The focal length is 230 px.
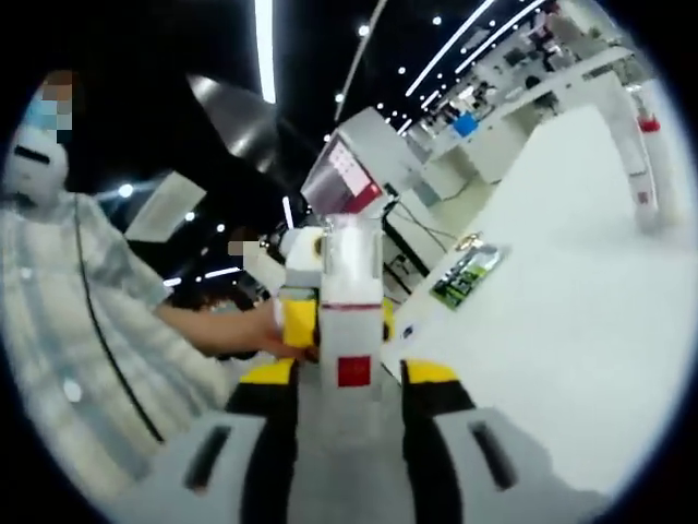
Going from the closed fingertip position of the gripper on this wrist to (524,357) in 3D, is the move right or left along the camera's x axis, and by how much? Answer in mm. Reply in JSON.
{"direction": "right", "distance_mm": 177}

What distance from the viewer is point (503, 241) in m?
0.370

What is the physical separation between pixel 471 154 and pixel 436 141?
73.5cm

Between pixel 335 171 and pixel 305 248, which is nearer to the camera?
pixel 305 248

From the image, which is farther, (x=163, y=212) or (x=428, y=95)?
(x=428, y=95)

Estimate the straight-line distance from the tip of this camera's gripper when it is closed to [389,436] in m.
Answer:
0.200

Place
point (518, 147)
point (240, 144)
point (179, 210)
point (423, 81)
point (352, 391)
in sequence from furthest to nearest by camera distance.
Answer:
1. point (423, 81)
2. point (179, 210)
3. point (518, 147)
4. point (240, 144)
5. point (352, 391)

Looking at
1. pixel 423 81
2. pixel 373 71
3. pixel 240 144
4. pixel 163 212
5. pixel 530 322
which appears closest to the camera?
pixel 530 322

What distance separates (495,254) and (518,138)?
254.1cm

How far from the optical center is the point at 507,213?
0.427m

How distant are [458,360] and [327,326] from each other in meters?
0.245

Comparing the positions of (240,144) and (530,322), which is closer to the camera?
(530,322)

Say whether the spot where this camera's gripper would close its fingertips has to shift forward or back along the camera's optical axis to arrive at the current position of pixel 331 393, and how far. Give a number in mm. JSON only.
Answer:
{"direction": "back", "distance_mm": 39}

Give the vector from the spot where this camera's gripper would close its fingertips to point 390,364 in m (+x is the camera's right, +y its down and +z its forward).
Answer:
(0.059, 0.121, 0.228)

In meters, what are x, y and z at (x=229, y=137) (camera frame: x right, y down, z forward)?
(-0.473, -0.485, 0.714)

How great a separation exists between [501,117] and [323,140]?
3.868 meters

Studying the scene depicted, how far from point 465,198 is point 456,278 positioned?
3.099 m

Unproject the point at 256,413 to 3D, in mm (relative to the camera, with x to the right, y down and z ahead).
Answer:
(-30, 50, 57)

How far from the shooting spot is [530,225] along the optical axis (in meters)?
0.326

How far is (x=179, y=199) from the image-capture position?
2040mm

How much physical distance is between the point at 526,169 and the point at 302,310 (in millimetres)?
721

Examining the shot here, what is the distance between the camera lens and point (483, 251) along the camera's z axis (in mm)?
401

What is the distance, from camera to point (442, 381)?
0.082 m

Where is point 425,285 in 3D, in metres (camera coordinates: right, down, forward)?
(0.169, 0.056, 0.488)

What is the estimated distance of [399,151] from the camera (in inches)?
172.70

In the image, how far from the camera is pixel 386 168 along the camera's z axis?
4.403 metres

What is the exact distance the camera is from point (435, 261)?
2.102 metres
